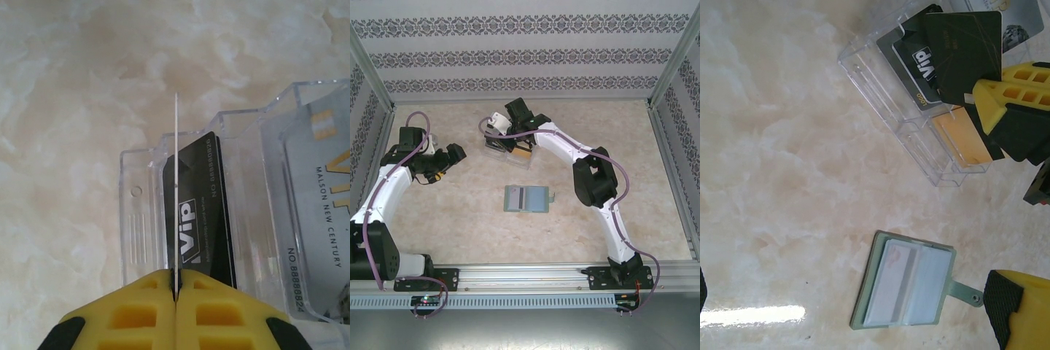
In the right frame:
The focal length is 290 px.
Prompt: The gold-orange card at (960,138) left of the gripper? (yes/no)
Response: no

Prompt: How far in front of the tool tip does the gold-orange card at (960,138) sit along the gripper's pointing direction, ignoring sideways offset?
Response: 22.3 cm

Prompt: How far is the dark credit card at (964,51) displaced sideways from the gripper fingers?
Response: 9.0 cm to the right

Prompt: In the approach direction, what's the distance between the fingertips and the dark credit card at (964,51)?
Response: 16.7 cm

